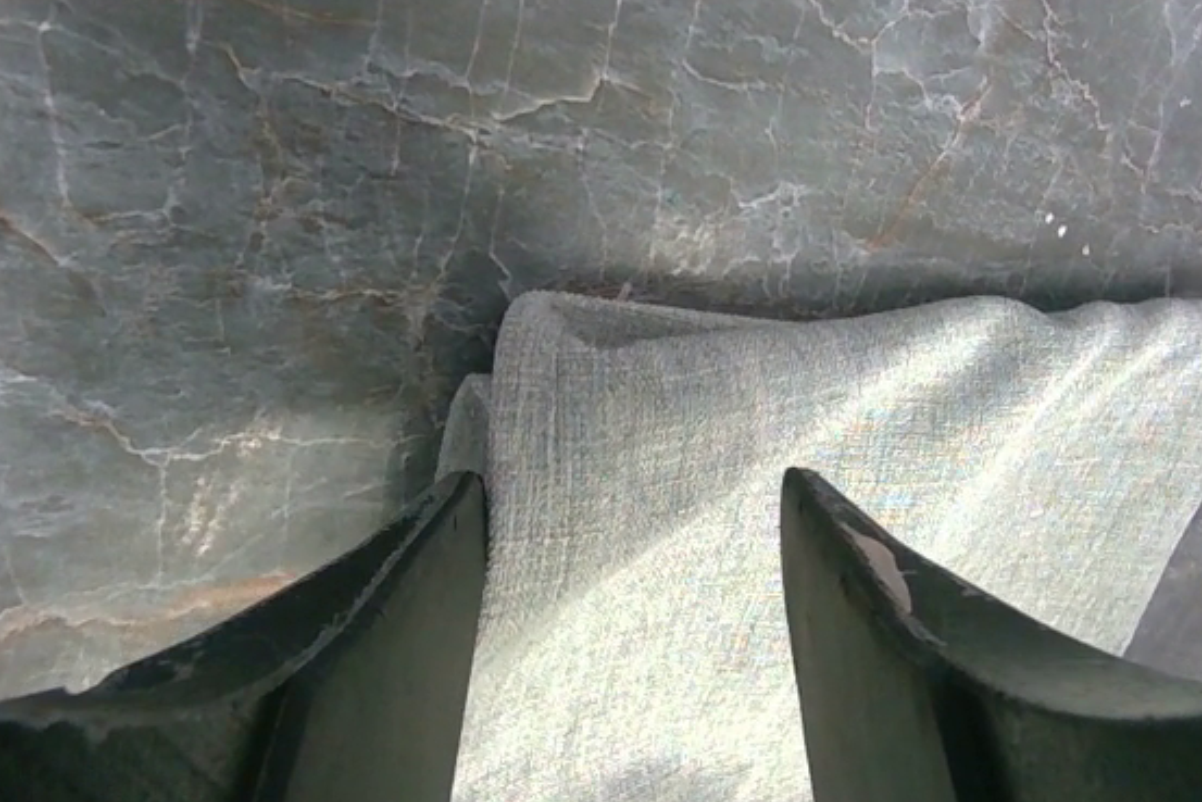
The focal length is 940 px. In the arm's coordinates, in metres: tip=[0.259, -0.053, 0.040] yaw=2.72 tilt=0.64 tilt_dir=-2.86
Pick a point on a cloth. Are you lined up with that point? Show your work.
Cloth: pixel (1020, 429)
Where the gripper would land if it went straight down: (592, 453)
Offset right in the picture ≈ 0.112 m
Offset up in the picture ≈ -0.029 m (measured parallel to the ground, though from here the point appears above the landing spot)
Picture right, in the arm's axes = (cos(yaw), sin(yaw)) = (cos(2.72), sin(2.72)) = (-0.912, 0.409)
Picture up, in the arm's axes = (-sin(yaw), cos(yaw)) = (-0.409, -0.912)
Move = offset right · picture right + offset up · picture up = 0.112 · (-0.912, 0.409) + (-0.029) · (-0.409, -0.912) = (-0.090, 0.072) m
Target = tip + move = (0.259, -0.053) + (-0.090, 0.072) = (0.169, 0.019) m
Distance to move = √((-0.090)² + 0.072²) = 0.115 m
Lined up (within 0.02 m)? 0.115 ≥ 0.02, so no
